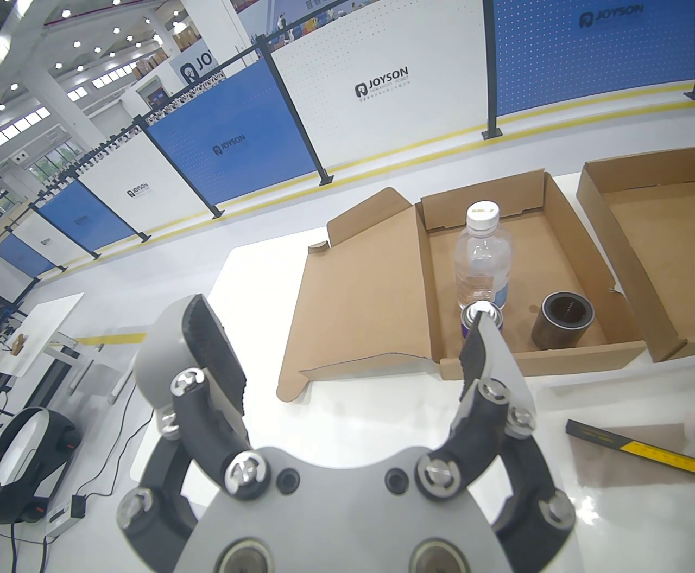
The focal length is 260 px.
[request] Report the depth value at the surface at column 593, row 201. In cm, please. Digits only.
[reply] 37.3
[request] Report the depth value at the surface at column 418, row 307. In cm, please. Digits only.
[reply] 36.5
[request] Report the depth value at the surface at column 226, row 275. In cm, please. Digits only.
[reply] 71.0
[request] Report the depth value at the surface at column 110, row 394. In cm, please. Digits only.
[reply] 166.9
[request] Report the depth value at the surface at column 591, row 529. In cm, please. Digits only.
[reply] 21.9
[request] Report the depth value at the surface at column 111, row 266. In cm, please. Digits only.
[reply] 362.2
